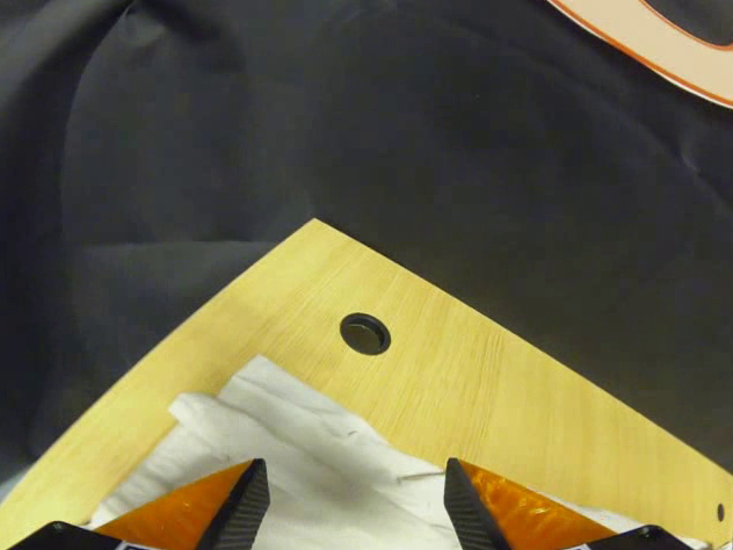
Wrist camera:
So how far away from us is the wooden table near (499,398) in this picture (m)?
0.388 meters

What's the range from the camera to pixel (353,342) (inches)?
15.1 inches

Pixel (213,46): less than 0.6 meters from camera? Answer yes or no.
yes

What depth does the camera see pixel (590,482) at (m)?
0.320 meters

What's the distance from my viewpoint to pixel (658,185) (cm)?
27.6 centimeters

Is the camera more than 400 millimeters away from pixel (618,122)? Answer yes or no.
no

